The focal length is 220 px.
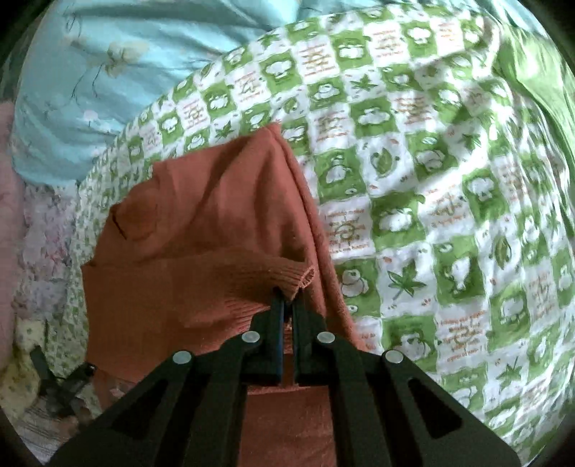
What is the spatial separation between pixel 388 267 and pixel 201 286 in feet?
0.445

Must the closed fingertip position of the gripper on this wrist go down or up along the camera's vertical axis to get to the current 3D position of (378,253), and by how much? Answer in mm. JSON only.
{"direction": "up", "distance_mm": 25}

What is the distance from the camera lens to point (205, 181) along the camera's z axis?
206mm

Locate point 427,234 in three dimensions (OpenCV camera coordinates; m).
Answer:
(0.097, -0.002, 0.128)

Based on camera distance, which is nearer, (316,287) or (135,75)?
(316,287)

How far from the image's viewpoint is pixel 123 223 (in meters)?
0.254

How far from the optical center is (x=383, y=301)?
136mm

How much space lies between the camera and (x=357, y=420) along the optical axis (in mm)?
41

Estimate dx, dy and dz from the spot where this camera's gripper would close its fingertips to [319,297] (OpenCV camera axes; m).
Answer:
(0.021, 0.003, 0.011)

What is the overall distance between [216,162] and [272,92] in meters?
0.101

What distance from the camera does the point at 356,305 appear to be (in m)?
0.144

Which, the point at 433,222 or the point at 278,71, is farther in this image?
the point at 278,71

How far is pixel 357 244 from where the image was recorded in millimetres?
152

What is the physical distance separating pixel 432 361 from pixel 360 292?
0.243ft

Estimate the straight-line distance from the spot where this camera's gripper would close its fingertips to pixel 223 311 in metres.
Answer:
0.050

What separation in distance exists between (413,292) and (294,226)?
97 millimetres

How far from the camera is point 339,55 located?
16.5 cm

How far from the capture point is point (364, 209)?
154 mm

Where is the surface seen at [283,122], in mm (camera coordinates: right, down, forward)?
(-2, -114, 200)

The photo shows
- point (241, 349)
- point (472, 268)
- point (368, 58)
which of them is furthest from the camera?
point (368, 58)

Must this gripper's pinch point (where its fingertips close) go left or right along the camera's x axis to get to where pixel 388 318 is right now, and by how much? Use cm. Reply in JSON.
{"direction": "right", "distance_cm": 6.9}

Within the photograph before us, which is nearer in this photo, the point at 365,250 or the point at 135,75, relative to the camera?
the point at 365,250

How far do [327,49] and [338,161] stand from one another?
13.0 cm

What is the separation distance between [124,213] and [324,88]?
0.975 feet

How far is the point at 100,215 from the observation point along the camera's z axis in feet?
1.018

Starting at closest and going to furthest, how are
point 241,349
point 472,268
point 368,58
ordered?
1. point 241,349
2. point 472,268
3. point 368,58

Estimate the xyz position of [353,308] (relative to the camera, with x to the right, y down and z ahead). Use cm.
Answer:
(4.8, 5.0, 14.4)
